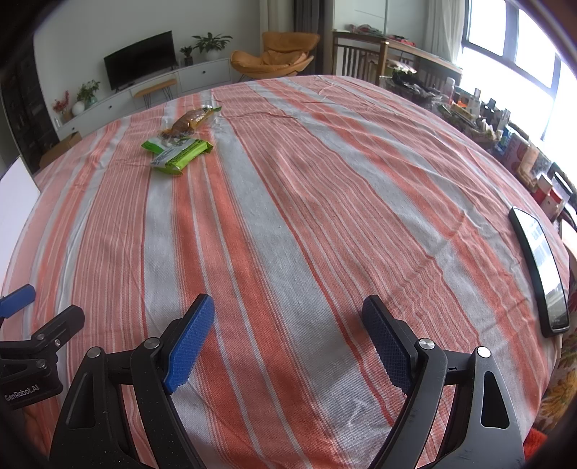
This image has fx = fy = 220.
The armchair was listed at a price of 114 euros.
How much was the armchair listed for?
The armchair was listed at 114 euros.
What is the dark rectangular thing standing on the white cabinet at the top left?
It looks like a flat-screen TV.
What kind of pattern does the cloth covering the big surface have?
Red and white stripes
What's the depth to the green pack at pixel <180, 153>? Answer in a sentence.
It's about 20.1cm away.
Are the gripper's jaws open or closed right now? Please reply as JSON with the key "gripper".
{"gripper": "open"}
